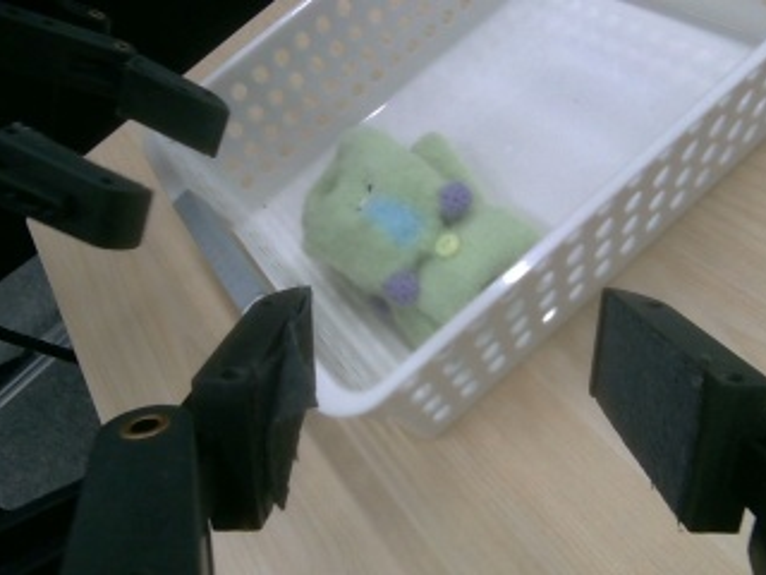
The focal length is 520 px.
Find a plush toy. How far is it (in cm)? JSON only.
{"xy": [405, 228], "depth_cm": 22.5}
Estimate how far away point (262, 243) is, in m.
0.304
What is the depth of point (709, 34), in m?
0.278
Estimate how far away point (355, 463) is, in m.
0.235
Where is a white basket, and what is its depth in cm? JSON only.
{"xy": [602, 101], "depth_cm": 28.2}
